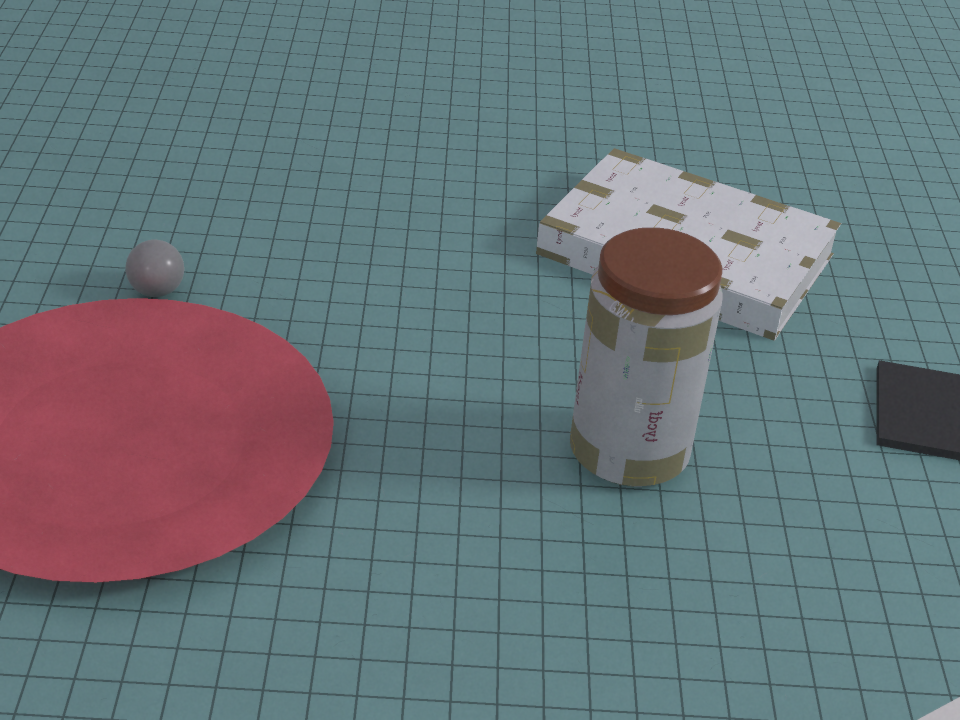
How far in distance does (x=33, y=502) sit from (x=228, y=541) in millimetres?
123

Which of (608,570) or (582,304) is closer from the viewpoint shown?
(608,570)

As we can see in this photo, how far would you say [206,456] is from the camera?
916 mm

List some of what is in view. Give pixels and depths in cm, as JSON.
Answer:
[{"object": "book", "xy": [716, 213], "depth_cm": 112.5}, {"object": "plate", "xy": [149, 437], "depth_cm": 92.6}]

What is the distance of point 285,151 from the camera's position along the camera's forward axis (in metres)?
1.209

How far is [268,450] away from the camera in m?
0.916

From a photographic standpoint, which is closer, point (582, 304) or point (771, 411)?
point (771, 411)

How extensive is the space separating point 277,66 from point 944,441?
669 mm

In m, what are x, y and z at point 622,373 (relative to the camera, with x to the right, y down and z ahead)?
(0.082, 0.008, 0.868)

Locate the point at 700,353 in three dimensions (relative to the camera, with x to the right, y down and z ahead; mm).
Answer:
(127, -4, 866)

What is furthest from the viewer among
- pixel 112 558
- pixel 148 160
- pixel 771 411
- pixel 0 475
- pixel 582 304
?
pixel 148 160

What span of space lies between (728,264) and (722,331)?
0.051m

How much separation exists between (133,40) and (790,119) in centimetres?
58.5

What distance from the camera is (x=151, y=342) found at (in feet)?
3.253

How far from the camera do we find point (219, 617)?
822 millimetres

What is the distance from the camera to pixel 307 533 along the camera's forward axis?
0.876 m

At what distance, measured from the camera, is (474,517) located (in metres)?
0.895

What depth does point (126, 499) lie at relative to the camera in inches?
34.74
